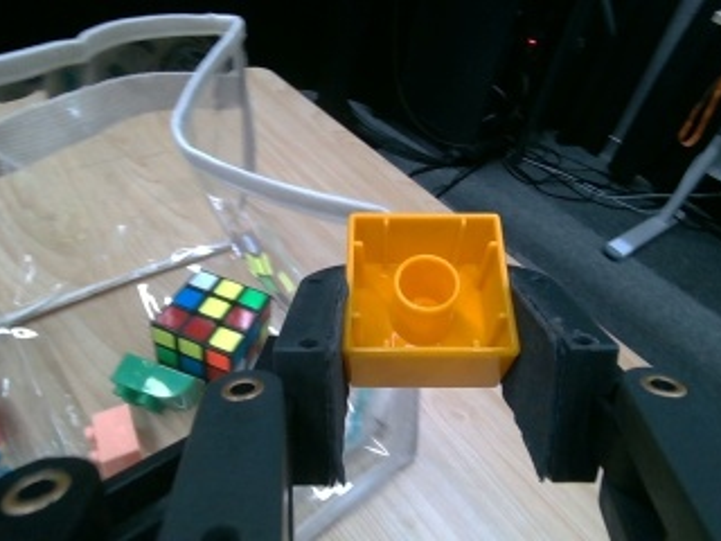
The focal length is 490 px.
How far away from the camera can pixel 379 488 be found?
31.0 cm

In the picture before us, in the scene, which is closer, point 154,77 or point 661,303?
point 154,77

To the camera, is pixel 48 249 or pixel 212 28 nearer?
pixel 212 28

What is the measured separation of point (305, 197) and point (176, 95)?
0.601 feet

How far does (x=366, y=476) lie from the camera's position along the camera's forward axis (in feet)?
1.011

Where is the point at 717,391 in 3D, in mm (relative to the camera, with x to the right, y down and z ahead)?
(965, 326, 1272)

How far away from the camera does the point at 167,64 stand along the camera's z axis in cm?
29.6

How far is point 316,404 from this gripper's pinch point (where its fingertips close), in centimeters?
4.7

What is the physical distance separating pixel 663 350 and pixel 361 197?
48.47 inches

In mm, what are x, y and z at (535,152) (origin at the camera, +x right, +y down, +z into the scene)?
(746, -504, 2056)

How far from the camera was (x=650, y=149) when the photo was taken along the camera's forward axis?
186.3 centimetres

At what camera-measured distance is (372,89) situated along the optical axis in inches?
70.76

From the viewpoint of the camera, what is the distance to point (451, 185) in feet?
5.820

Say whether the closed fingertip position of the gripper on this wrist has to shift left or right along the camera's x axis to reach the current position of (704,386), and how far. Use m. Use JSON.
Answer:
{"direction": "right", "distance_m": 0.917}

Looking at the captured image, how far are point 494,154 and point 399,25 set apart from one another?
602 millimetres

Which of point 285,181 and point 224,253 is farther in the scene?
point 285,181

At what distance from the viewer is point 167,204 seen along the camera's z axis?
1.548ft

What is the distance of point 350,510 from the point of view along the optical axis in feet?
0.975

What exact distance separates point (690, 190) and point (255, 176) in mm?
1920

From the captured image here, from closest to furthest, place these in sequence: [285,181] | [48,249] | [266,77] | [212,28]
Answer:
[212,28] → [48,249] → [285,181] → [266,77]

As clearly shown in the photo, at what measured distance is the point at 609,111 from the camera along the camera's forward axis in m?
2.009

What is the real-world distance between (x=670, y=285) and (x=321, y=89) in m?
1.370

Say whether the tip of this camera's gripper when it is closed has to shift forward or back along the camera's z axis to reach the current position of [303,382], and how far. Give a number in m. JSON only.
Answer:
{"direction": "back", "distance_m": 0.041}

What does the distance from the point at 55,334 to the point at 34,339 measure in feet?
0.040

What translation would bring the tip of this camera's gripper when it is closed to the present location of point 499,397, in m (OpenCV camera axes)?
(0.093, 0.091, 0.260)

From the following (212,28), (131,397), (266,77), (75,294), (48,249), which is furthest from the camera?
(266,77)

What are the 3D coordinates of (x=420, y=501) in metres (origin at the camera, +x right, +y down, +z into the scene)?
(0.038, 0.146, 0.308)
